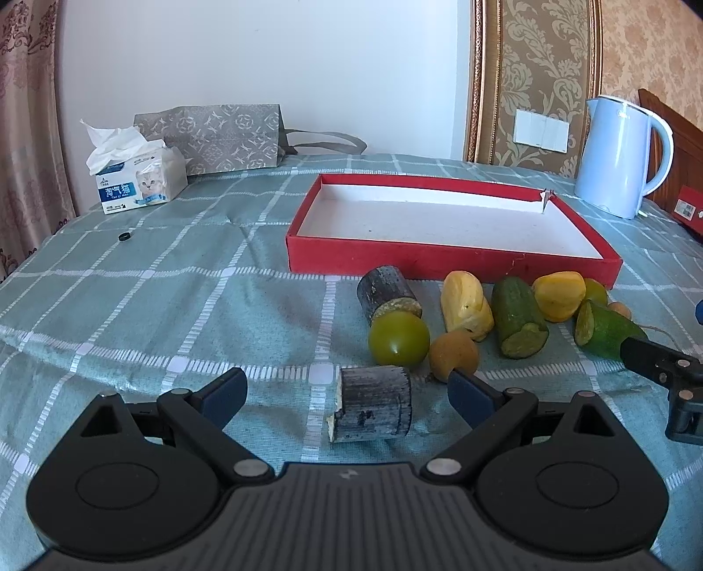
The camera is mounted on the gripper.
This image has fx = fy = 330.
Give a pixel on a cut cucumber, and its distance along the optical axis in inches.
(x=519, y=316), 7.0 in
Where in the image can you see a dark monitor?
I don't see any dark monitor in this image.
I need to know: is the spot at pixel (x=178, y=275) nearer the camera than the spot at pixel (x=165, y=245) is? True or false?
true
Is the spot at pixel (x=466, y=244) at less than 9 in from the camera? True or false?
false
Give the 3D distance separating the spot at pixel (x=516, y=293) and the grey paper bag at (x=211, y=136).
approximately 21.3 in
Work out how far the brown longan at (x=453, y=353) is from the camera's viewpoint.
approximately 6.5 in
